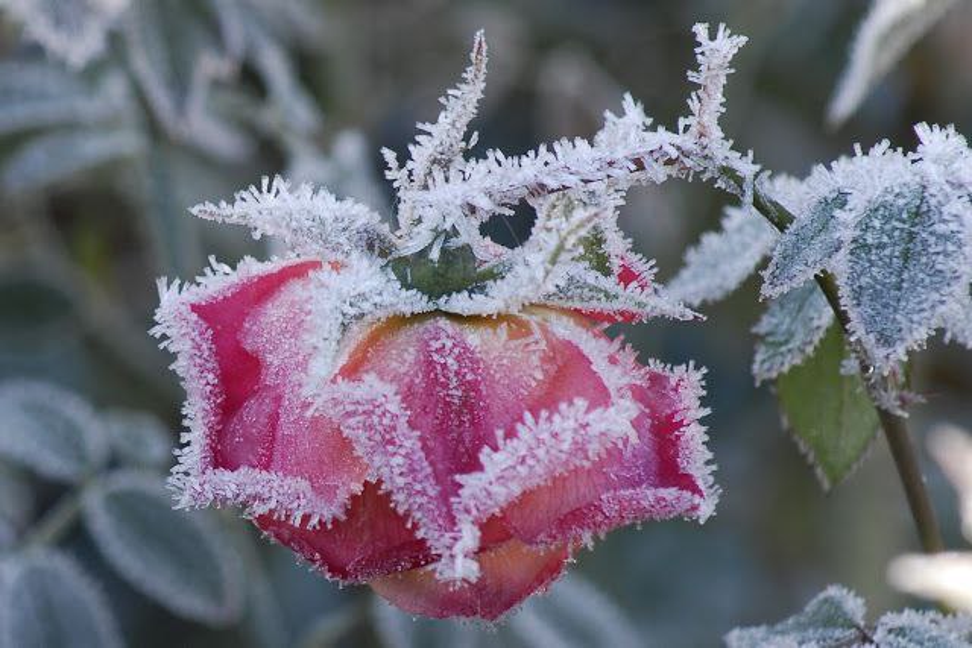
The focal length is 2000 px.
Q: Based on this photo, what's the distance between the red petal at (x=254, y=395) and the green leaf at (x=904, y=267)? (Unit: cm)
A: 7.4
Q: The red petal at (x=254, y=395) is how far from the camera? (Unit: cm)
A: 22.4
